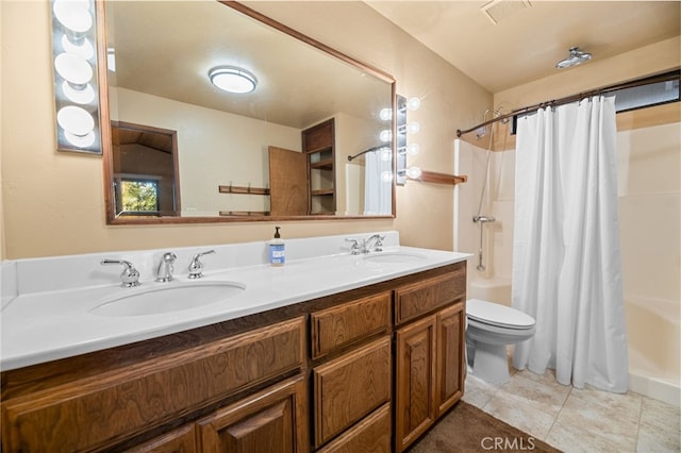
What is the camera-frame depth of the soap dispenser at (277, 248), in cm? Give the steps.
Edges: (276, 226), (276, 266)
Physical size parallel to the image plane ≈ 17.8 cm
Size in pixels = 266 − 226 = 40 px
Focal length ≈ 270 px
Distance from the camera = focal length × physical size ÷ size in pixels = 270 × 17.8 ÷ 40 = 120.2 cm
